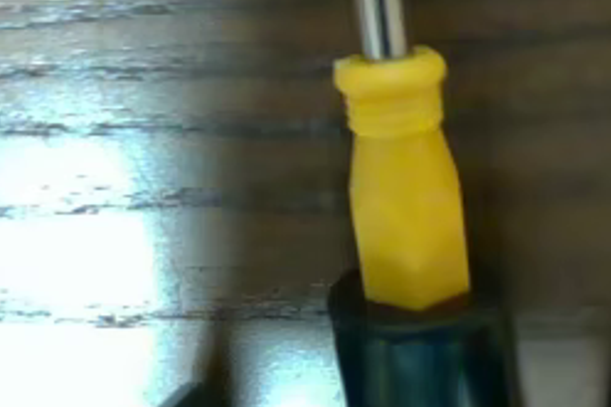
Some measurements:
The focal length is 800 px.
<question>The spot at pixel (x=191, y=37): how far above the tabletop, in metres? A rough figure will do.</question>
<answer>0.00</answer>
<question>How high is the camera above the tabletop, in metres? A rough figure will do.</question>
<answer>0.08</answer>
